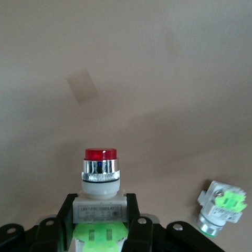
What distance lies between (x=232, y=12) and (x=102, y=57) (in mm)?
132

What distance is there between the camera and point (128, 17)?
19.3 centimetres

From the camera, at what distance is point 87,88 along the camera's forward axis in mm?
208

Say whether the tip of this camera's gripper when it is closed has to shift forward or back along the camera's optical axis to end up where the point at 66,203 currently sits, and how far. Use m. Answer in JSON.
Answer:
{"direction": "back", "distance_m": 0.022}

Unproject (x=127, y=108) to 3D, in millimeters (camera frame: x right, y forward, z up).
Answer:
(1, 217, 19)

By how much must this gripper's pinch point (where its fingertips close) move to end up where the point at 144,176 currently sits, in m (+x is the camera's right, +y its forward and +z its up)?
(0.042, 0.079, 0.004)

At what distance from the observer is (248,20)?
0.203 meters

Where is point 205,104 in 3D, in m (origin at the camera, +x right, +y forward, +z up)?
(0.085, 0.223, 0.023)

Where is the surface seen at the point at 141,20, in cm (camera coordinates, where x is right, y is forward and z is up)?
(1.5, 19.5, 10.1)

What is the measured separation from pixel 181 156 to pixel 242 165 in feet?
0.249

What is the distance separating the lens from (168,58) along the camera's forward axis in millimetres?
207

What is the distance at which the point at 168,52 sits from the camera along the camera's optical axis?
0.674 feet

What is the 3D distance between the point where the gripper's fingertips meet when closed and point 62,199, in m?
0.102

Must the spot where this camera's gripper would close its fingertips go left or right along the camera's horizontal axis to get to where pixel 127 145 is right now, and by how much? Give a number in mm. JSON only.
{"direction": "right", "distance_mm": 21}

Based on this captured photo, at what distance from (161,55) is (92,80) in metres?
0.073

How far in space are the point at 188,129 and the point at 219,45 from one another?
0.090 m

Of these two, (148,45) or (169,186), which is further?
(169,186)

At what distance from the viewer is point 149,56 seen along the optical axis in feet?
0.672

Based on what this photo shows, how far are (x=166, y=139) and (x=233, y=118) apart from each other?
7.7cm

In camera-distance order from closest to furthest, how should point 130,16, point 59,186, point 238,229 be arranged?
1. point 130,16
2. point 59,186
3. point 238,229

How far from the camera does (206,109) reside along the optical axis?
22.5 cm

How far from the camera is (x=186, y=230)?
0.107 m

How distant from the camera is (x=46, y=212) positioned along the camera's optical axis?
0.245 metres

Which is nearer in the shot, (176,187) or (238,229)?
(176,187)

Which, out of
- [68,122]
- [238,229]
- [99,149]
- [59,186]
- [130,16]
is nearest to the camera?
[99,149]

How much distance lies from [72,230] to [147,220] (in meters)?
0.059

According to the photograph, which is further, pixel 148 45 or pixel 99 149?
pixel 148 45
